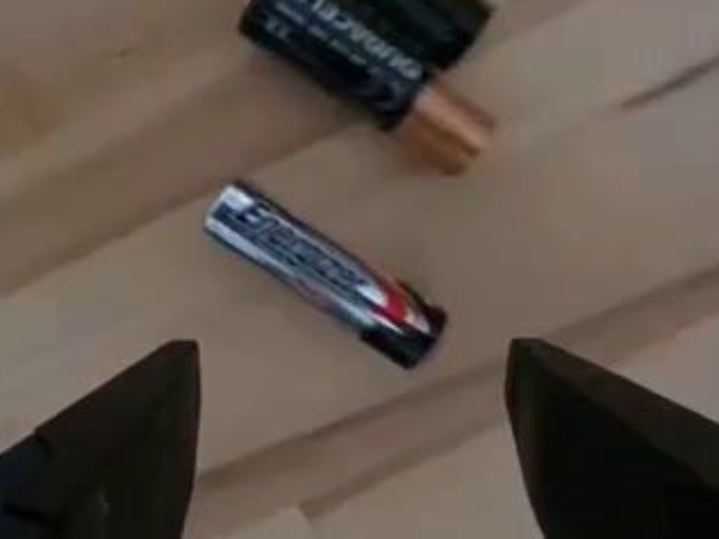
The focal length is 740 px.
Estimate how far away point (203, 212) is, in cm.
14.4
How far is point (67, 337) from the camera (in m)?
0.148
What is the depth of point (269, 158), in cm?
14.2
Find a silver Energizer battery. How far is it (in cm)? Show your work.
Position in the image: (353, 292)
Edge pixels: (217, 197), (431, 344)
Apparent span = √((431 - 217)² + (344 - 197)²) = 260 px
Physical span ≈ 4.9 cm
Distance from the camera = focal length × physical span / apparent span = 740 × 4.9 / 260 = 13.9 cm
